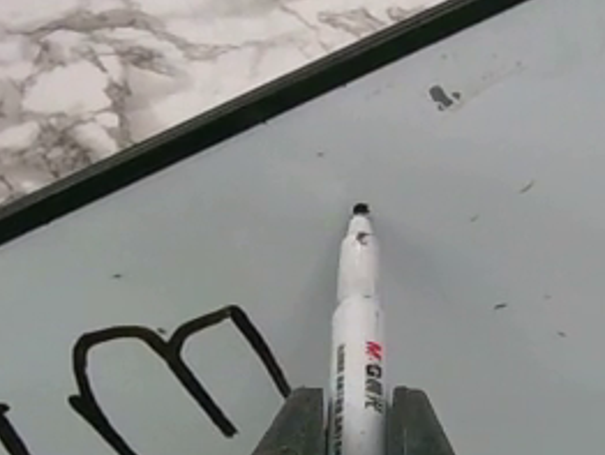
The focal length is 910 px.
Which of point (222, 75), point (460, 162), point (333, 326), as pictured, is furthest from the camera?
point (222, 75)

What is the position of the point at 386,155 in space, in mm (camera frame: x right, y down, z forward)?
(17, -14, 180)

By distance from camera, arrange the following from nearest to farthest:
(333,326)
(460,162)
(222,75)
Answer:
(333,326)
(460,162)
(222,75)

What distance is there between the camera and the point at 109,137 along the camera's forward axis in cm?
54.1

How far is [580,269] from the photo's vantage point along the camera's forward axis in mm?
191

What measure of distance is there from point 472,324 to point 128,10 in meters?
0.45

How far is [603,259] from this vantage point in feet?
0.63

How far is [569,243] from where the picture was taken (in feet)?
0.62

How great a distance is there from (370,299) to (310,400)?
0.091ft

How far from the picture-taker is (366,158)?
18.0 cm

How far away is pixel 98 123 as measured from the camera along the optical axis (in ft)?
1.80

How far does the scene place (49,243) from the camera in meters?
0.18

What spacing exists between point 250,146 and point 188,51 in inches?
15.53

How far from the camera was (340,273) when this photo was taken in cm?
17.0

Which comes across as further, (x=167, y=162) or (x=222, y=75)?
(x=222, y=75)

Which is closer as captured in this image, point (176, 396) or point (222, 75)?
point (176, 396)

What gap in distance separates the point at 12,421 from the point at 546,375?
0.12 m

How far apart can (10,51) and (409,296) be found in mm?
469

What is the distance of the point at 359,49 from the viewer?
0.570ft

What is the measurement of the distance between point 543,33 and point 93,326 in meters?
0.11

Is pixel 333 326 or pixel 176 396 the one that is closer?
pixel 333 326

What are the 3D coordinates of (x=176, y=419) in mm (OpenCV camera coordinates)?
(-27, 41, 197)

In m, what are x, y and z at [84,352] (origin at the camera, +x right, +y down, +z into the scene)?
(-0.044, 0.026, 0.189)
